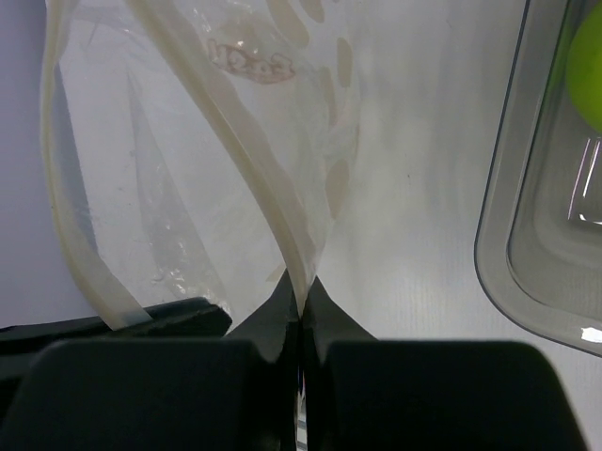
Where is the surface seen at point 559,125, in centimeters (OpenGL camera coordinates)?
(16.0, 6.6, -22.9)

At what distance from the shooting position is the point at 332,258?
345 mm

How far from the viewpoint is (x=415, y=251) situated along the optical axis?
0.299m

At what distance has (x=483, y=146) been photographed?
0.840ft

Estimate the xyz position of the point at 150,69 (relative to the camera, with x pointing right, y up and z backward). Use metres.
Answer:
(-0.160, 0.166, -0.379)

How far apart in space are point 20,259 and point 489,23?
0.660m

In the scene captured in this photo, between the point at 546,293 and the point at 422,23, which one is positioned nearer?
the point at 546,293

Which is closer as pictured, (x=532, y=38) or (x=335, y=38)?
(x=532, y=38)

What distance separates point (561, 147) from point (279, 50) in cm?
22.5

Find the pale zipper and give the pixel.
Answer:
(258,169)

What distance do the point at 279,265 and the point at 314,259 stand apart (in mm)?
42

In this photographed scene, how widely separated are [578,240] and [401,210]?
119 mm

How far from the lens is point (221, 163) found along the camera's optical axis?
0.372m

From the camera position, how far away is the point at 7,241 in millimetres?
541

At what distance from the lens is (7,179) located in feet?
1.766

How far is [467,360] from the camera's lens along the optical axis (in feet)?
0.109

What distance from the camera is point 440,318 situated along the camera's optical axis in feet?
0.983

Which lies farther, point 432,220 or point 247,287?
point 247,287
